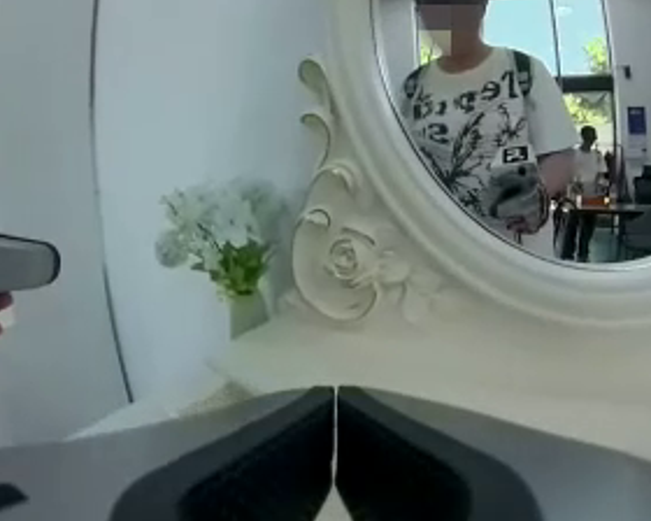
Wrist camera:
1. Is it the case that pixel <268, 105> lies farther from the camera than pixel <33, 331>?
No.
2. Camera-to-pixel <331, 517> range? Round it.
Approx. 27 centimeters.
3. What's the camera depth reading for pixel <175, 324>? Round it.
Approx. 71 centimeters.
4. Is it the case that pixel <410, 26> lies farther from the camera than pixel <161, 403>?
No.
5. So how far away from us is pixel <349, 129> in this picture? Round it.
Approx. 35 centimeters.
